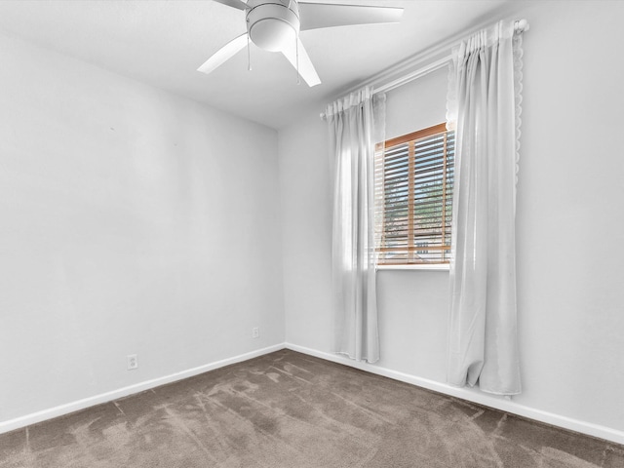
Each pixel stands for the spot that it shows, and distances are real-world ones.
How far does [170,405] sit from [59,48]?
2756 millimetres

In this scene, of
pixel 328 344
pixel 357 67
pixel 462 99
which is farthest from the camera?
pixel 328 344

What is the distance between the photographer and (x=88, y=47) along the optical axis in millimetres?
2221

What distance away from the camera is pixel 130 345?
253 centimetres

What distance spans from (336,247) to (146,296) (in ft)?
5.76

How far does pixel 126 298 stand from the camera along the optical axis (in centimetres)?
253

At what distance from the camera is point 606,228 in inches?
67.7

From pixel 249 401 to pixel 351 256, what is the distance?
147 cm

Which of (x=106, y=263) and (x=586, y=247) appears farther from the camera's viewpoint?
(x=106, y=263)

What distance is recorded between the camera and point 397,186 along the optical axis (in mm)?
2652

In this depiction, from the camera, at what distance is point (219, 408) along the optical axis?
2229 mm

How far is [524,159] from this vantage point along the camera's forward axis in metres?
1.98

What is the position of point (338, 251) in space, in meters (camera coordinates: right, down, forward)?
(0.26, 0.17, 2.95)

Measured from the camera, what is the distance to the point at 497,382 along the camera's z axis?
1986 mm

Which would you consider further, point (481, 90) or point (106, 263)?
point (106, 263)

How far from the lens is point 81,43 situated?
218cm

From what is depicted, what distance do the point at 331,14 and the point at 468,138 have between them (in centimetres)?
125

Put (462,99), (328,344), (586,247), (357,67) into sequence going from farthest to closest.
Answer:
(328,344)
(357,67)
(462,99)
(586,247)

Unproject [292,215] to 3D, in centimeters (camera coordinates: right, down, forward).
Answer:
(-24, -22, 365)

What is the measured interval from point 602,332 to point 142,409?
9.91 feet

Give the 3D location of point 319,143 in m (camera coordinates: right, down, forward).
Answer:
(0.08, -0.98, 3.32)

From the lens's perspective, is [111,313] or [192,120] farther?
[192,120]

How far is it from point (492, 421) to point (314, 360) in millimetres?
1704
